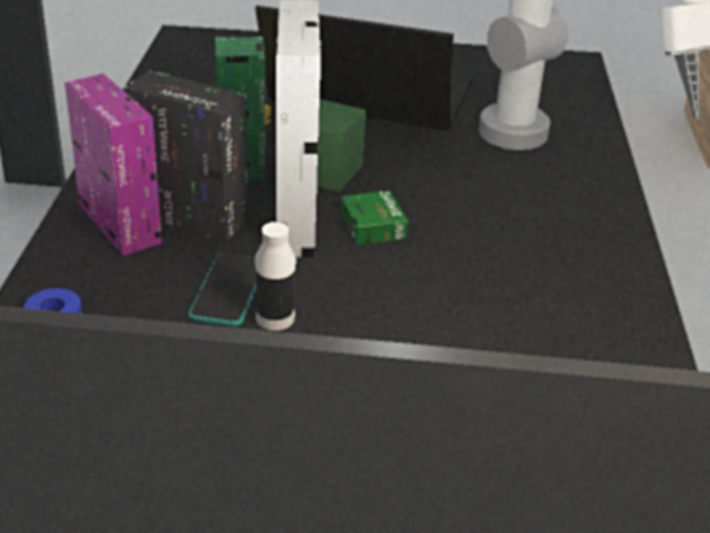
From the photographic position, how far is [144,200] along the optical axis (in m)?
1.340

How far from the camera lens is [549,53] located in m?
1.586

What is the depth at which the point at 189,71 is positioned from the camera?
184.8cm

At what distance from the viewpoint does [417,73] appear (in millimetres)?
1612

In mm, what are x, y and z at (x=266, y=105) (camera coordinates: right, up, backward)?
(-150, 272, -1686)

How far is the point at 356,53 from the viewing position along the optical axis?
161.6 cm

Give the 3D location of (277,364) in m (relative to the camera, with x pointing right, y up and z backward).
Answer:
(-0.068, -0.086, -0.891)

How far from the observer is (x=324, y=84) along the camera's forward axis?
5.552 feet

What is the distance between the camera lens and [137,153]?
129.5 cm

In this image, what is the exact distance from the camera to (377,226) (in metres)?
1.406

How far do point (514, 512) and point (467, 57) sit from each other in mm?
1165

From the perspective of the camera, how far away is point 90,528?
1.045 metres

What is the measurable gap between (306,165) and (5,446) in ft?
1.717

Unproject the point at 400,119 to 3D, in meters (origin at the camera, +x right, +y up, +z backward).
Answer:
(0.076, 0.249, -1.710)

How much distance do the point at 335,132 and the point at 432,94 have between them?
0.243 m

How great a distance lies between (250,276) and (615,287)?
485mm

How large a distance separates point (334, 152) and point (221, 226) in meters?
0.216

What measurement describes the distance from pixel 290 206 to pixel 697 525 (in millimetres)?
633
